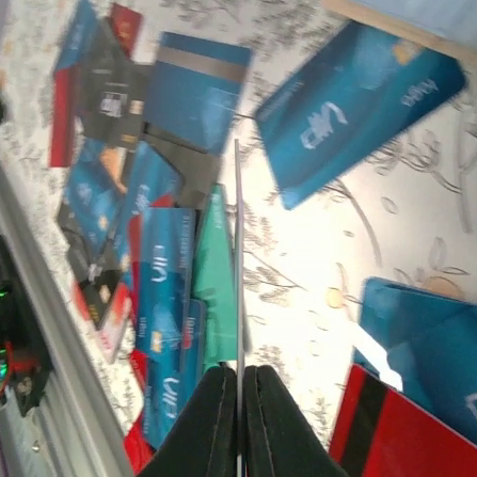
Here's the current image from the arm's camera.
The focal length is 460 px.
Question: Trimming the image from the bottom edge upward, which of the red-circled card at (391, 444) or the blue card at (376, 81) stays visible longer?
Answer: the blue card

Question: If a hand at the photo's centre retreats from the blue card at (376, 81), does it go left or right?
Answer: left

